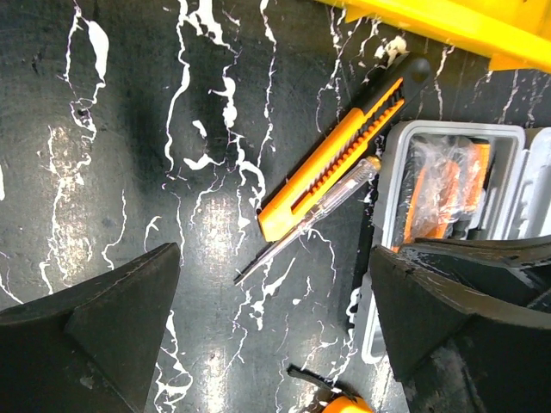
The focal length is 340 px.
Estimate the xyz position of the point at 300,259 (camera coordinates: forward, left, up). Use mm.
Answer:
(253, -17, -37)

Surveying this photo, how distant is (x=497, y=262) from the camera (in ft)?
0.59

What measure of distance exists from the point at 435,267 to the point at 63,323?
0.734 feet

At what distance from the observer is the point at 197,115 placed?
0.645ft

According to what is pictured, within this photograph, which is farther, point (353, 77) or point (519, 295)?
point (353, 77)

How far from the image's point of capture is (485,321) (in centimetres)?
6.8

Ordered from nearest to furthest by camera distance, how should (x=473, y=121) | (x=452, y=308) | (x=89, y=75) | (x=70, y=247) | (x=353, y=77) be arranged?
(x=452, y=308) → (x=89, y=75) → (x=70, y=247) → (x=353, y=77) → (x=473, y=121)

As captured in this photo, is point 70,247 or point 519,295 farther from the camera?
point 70,247

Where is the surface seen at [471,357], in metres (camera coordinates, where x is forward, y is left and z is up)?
(0.071, -0.041, -0.031)

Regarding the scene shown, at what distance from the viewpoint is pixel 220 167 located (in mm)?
211

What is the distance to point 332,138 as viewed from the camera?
220 millimetres

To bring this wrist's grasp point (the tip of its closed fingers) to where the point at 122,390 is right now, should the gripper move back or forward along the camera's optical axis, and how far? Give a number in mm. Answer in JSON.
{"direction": "back", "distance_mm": 54}

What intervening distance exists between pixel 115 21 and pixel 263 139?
100 mm

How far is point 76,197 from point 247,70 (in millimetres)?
123

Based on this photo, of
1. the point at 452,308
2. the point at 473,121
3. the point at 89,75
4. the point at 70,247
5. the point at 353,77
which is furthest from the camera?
the point at 473,121

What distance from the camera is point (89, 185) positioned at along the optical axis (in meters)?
0.19

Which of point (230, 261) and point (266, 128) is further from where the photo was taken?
point (230, 261)

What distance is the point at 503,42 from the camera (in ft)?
0.61

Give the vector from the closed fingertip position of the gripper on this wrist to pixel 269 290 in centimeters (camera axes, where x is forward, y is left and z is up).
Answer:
(10.3, 0.4, -4.1)

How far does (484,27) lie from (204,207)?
189 millimetres

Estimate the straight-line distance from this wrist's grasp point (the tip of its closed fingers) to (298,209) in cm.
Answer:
8.1

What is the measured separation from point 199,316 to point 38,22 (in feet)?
0.63

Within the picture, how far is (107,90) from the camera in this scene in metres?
0.18

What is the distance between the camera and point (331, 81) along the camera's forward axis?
217mm

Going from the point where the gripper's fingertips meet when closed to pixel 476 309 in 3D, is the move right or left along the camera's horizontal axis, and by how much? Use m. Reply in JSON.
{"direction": "right", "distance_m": 0.049}

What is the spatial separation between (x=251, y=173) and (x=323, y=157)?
0.05m

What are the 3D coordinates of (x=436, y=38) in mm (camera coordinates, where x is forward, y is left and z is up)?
(223, -107, 115)
